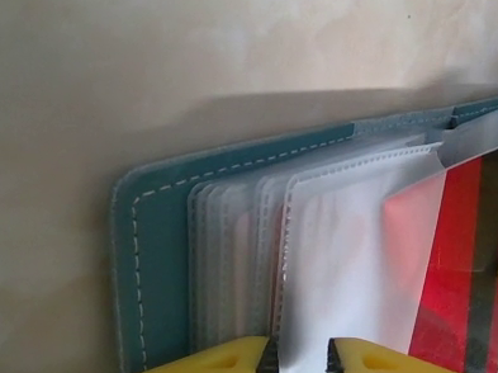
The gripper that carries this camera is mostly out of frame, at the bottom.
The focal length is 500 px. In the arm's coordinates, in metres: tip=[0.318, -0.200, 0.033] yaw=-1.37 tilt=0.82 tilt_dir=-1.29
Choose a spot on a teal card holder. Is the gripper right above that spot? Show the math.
Teal card holder: at (153, 249)
Where the gripper would land: (288, 352)
Error right in the picture ≈ -0.018 m
Error up in the picture ≈ 0.025 m
Picture right, in the arm's axes = (cos(yaw), sin(yaw)) = (cos(-1.37), sin(-1.37)) = (0.199, -0.980)
Picture up, in the arm's axes = (-sin(yaw), cos(yaw)) = (0.980, 0.199)
Move = error right × picture right + error up × picture up = -0.018 × (0.199, -0.980) + 0.025 × (0.980, 0.199) = (0.021, 0.023) m
Goal = tip + move = (0.318, -0.200) + (0.021, 0.023) = (0.339, -0.177) m
Length of the move = √(0.021² + 0.023²) = 0.031 m
Lined up (within 0.02 m)? 0.031 ≥ 0.02, so no
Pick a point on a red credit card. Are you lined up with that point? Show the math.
Red credit card: at (475, 249)
Where the gripper would land: (288, 352)
Error right in the picture ≈ 0.068 m
Error up in the picture ≈ -0.003 m
Picture right, in the arm's axes = (cos(yaw), sin(yaw)) = (cos(-1.37), sin(-1.37)) = (0.199, -0.980)
Picture up, in the arm's axes = (-sin(yaw), cos(yaw)) = (0.980, 0.199)
Move = error right × picture right + error up × picture up = 0.068 × (0.199, -0.980) + (-0.003) × (0.980, 0.199) = (0.011, -0.067) m
Goal = tip + move = (0.318, -0.200) + (0.011, -0.067) = (0.329, -0.267) m
Length of the move = √(0.011² + (-0.067)²) = 0.068 m
Lined up (within 0.02 m)? 0.068 ≥ 0.02, so no
